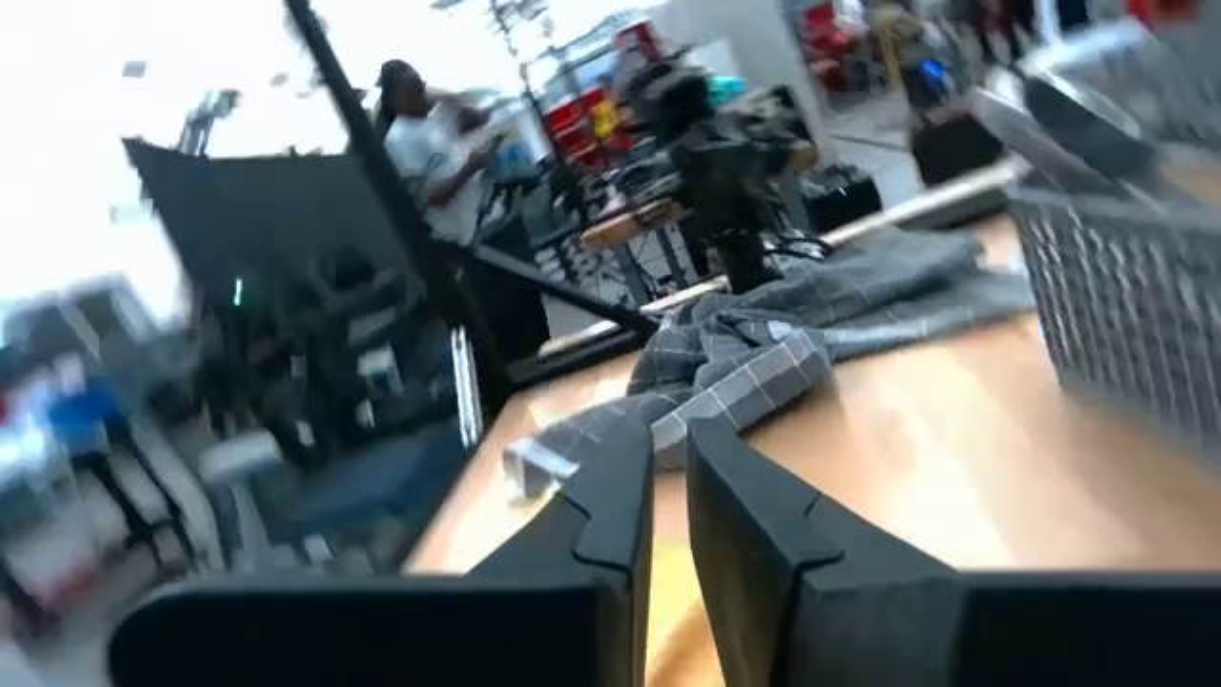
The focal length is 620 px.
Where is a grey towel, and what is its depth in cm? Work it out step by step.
Position in the image: (794, 315)
Edge pixels: (514, 463), (981, 250)
Span in the image = √((981 - 514)² + (463 - 250)²) = 513 px
Actual span ≈ 45.3 cm
Distance from the camera = focal length · actual span / span in the image = 620 · 45.3 / 513 = 54.7 cm
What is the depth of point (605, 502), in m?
0.07
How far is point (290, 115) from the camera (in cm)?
286.4
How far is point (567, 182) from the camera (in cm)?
255.0
